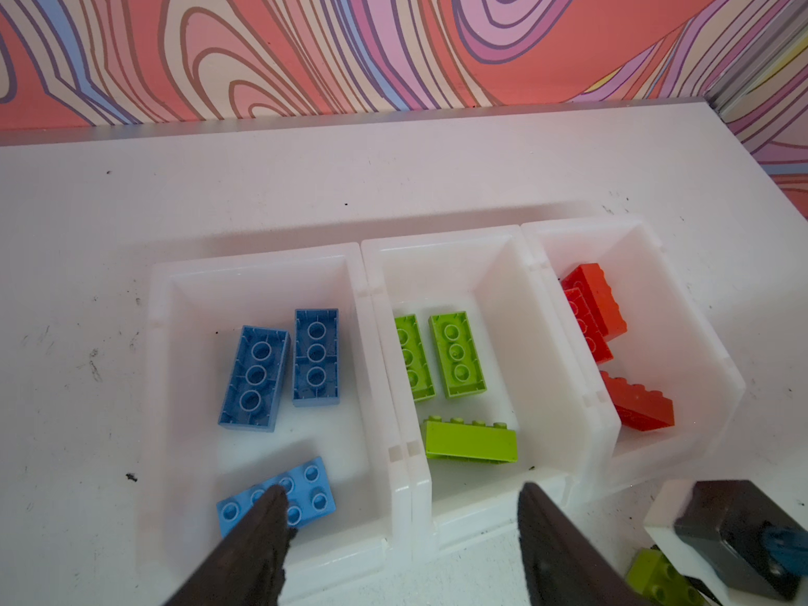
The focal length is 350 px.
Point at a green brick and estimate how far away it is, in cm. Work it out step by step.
Pixel: (450, 326)
Edges: (449, 314), (466, 394)
Span in pixels = √((466 − 449)² + (394 − 314)²) = 82 px
Real span ≈ 6.3 cm
Depth = focal length × real span / span in pixels = 350 × 6.3 / 82 = 26.9 cm
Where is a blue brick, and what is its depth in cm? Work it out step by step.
Pixel: (314, 368)
Edges: (294, 357), (337, 357)
Span in pixels = 337 − 294 = 43 px
Real span ≈ 3.0 cm
Depth = focal length × real span / span in pixels = 350 × 3.0 / 43 = 24.4 cm
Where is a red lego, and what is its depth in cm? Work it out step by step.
Pixel: (645, 409)
Edges: (627, 425), (642, 385)
Span in pixels = √((642 − 627)² + (425 − 385)²) = 43 px
Real span ≈ 3.2 cm
Depth = focal length × real span / span in pixels = 350 × 3.2 / 43 = 26.0 cm
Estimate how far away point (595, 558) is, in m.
0.067
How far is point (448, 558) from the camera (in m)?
0.235
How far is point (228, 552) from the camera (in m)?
0.070
